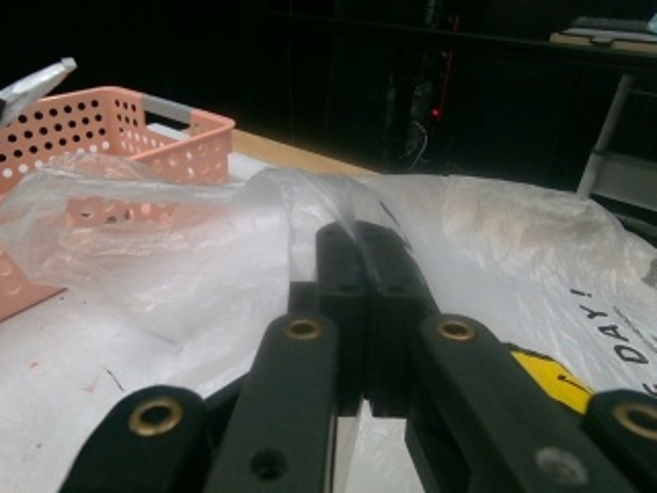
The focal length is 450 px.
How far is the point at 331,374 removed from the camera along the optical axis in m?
0.063

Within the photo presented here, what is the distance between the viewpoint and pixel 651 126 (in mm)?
1349

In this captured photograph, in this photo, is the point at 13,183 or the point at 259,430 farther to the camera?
the point at 13,183

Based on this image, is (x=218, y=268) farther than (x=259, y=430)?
Yes

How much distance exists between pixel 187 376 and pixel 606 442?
232 mm

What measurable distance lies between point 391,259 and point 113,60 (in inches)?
48.48

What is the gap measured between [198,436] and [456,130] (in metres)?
2.024

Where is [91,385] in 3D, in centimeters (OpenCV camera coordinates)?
(-13.3, 7.8, 24.7)

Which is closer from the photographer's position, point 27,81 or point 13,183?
point 27,81

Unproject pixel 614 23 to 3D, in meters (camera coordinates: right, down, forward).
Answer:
(0.707, -0.550, 1.110)

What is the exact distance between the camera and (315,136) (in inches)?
61.46

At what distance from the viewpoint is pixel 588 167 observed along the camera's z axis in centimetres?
146.9

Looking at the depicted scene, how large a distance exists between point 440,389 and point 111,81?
4.149 feet

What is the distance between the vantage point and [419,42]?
1039mm

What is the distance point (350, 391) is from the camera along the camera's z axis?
82mm

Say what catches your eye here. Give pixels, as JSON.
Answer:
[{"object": "clear plastic bag", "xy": [194, 235]}]

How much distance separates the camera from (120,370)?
255mm

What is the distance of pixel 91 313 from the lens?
29.6 centimetres
